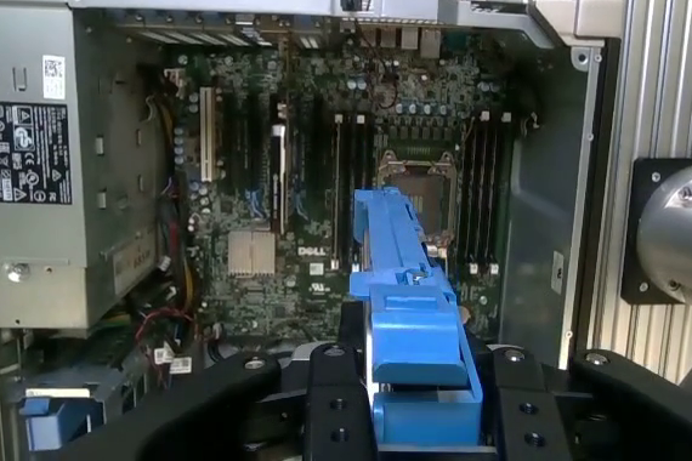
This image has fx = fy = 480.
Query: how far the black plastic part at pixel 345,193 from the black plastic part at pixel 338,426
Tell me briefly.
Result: It comes to 37.5 cm.
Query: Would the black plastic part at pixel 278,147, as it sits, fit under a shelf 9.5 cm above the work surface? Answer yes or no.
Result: yes
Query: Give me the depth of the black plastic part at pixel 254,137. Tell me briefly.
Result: I'd say 45.3 cm.
